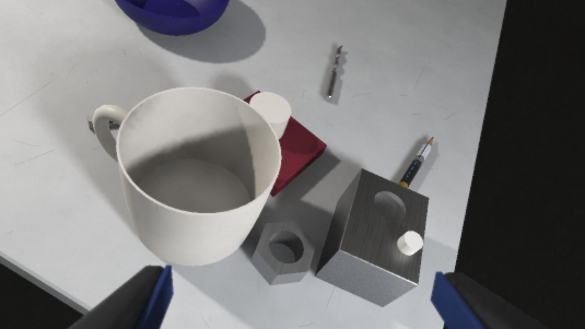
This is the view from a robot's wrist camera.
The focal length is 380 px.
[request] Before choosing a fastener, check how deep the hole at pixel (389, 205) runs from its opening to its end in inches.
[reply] 0.2
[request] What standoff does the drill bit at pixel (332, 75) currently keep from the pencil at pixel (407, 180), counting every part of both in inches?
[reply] 3.8
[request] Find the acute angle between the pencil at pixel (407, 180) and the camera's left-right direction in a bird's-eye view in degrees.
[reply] 57
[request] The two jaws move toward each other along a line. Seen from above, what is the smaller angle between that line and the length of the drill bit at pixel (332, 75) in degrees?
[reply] 76
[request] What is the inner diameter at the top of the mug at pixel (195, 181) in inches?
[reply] 3.6
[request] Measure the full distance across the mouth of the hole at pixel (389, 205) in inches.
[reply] 0.9
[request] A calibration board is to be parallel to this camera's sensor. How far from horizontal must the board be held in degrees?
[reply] 41
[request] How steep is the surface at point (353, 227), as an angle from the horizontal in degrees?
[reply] 0
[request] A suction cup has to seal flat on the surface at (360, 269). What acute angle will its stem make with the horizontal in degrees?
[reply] 0
